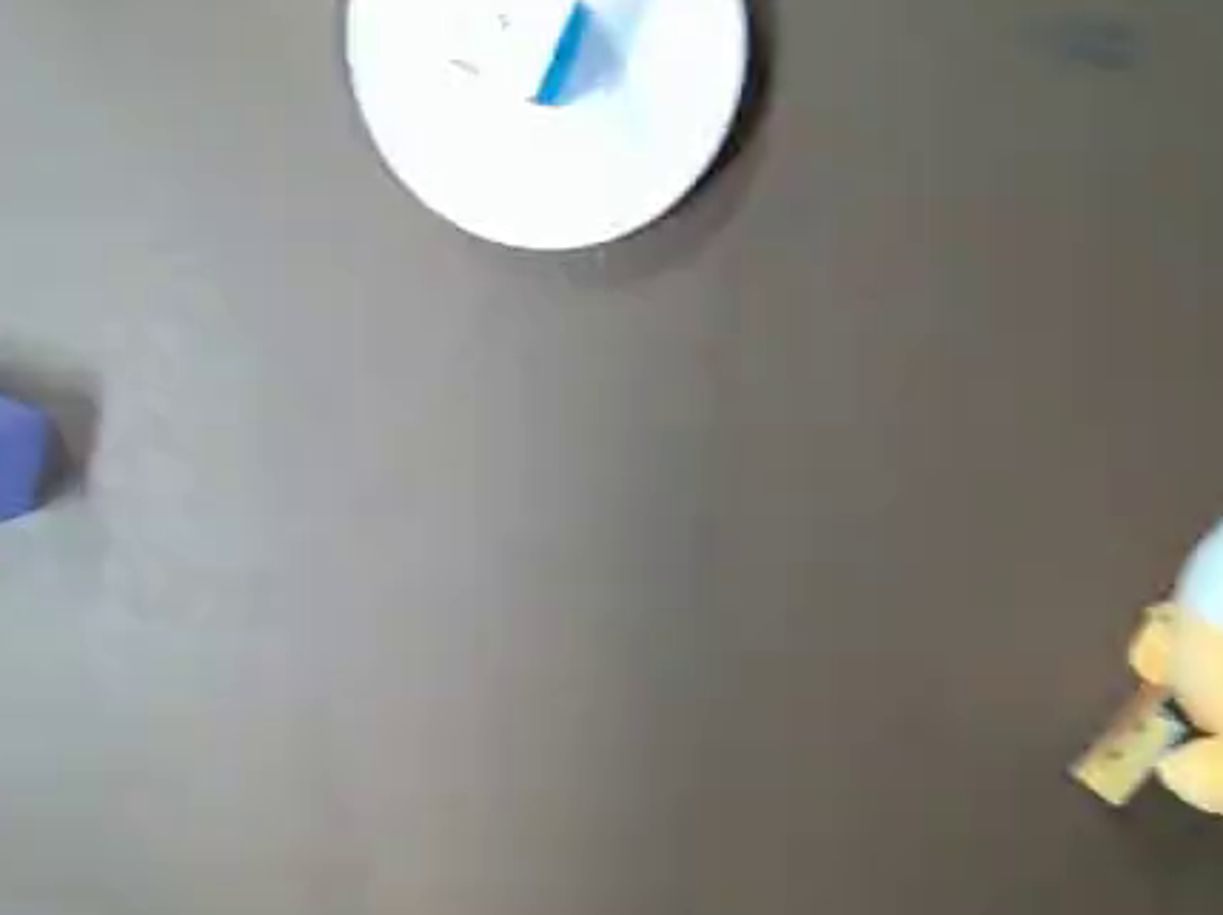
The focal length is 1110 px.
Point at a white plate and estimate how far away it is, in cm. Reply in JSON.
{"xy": [571, 175], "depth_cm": 53.4}
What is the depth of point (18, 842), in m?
0.659
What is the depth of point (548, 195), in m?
0.535
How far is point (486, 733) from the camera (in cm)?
62.4
